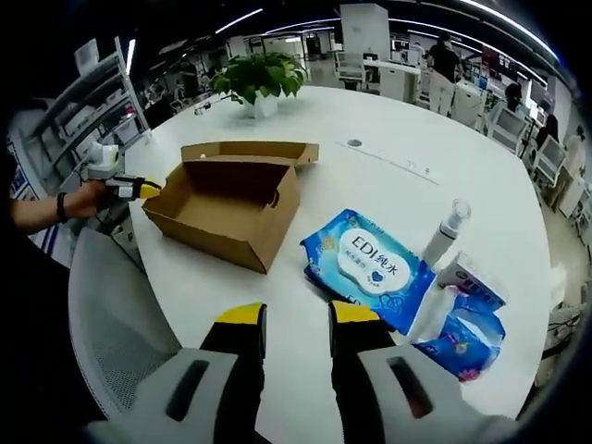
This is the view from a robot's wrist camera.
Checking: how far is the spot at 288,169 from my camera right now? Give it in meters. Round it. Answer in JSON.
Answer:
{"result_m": 0.31}
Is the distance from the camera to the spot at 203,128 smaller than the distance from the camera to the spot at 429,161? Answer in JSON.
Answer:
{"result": false}
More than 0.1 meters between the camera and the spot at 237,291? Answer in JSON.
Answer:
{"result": true}
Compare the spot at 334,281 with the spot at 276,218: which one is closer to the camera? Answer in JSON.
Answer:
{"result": "spot at 334,281"}
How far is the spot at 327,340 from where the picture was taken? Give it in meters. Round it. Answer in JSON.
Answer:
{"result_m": 0.21}
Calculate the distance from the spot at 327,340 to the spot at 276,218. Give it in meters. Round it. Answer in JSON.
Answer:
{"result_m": 0.19}
